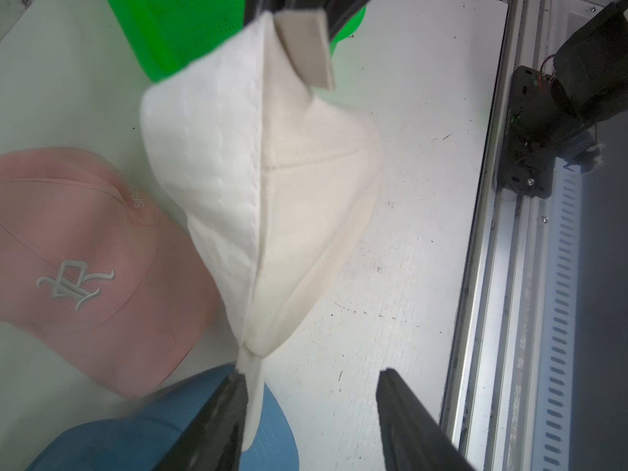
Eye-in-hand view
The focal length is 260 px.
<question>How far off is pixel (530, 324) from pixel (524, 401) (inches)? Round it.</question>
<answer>Roughly 3 in.</answer>
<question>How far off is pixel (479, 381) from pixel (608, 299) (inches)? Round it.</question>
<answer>Roughly 8 in.</answer>
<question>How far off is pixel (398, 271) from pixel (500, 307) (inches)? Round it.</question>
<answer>Roughly 5 in.</answer>
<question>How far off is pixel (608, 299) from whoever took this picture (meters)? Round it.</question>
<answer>Maybe 0.34 m.</answer>
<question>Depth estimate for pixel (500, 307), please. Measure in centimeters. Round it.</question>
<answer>33 cm from the camera.</answer>
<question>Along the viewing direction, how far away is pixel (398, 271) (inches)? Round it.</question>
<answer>Depth: 13 in.</answer>
